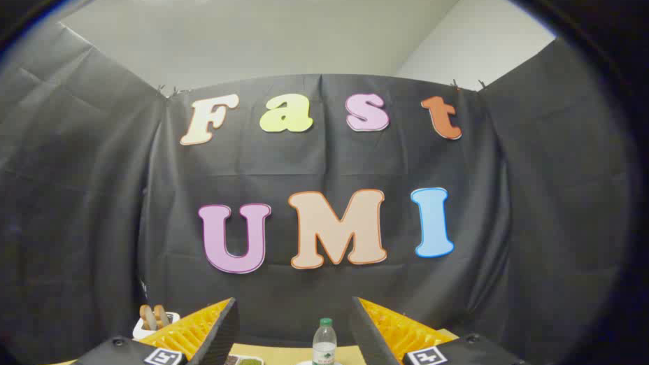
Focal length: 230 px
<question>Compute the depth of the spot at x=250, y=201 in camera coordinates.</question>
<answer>80.9 centimeters</answer>
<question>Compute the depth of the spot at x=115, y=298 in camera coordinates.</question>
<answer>48.4 centimeters</answer>
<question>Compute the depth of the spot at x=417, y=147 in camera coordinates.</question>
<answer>88.4 centimeters</answer>
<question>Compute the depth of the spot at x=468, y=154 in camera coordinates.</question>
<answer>87.3 centimeters</answer>
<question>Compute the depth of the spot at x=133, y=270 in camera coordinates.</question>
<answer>62.9 centimeters</answer>
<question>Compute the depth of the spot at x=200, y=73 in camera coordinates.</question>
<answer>137.2 centimeters</answer>
